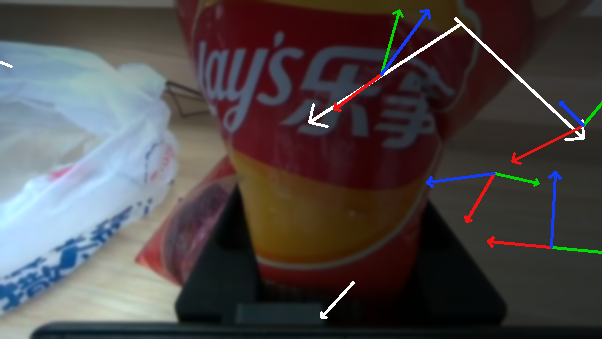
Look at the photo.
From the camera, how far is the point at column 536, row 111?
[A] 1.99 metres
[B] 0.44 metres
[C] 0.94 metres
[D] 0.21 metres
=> B
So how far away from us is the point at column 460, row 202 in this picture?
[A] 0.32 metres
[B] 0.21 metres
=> A
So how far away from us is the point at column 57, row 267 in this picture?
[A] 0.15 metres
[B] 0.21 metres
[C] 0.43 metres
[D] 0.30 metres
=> B
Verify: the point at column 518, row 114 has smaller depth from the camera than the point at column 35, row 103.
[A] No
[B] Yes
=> A
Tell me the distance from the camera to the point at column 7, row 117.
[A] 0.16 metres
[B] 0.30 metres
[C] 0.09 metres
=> B
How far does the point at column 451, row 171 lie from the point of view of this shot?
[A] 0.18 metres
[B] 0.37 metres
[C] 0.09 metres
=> B
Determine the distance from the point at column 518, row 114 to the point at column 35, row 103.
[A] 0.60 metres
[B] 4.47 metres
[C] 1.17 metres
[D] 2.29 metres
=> A
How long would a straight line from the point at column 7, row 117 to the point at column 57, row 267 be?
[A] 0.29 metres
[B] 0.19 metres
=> B
